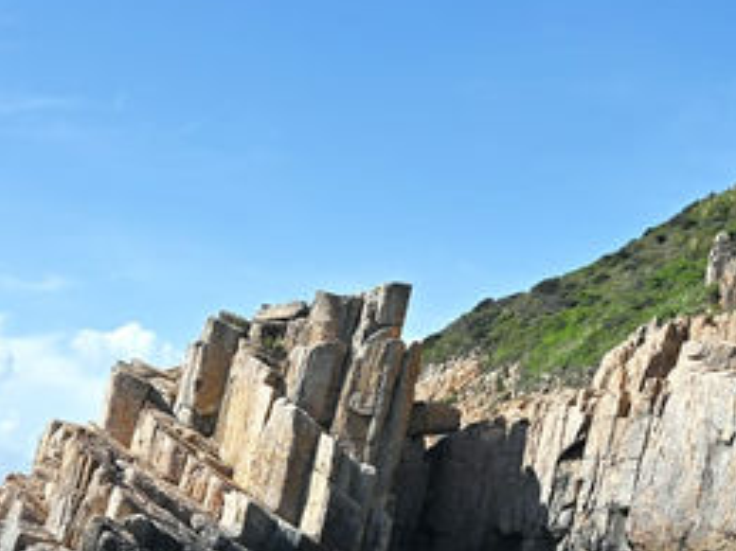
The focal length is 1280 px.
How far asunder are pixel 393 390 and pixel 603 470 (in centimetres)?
875

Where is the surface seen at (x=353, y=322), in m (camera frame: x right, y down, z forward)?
(-0.53, 1.91, 51.45)

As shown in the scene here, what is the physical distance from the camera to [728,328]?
61.0 meters

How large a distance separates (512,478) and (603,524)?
229 inches

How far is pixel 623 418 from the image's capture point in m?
48.9

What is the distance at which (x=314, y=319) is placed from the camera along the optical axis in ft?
169

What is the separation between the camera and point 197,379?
52.6 meters

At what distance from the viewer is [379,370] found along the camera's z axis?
163 ft

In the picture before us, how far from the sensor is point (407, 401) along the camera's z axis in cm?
5096

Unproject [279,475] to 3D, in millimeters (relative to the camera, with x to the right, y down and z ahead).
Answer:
(-3135, 7234, 46274)

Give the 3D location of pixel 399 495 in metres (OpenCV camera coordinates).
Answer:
(1.29, 9.00, 52.02)

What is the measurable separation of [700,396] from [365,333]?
1344cm

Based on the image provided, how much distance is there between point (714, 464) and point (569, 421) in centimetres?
820

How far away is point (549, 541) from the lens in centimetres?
4938

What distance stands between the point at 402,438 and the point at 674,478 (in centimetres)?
1123

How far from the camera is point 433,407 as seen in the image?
55.8 meters

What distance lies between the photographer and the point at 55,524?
44.7 metres

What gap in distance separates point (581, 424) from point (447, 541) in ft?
26.0
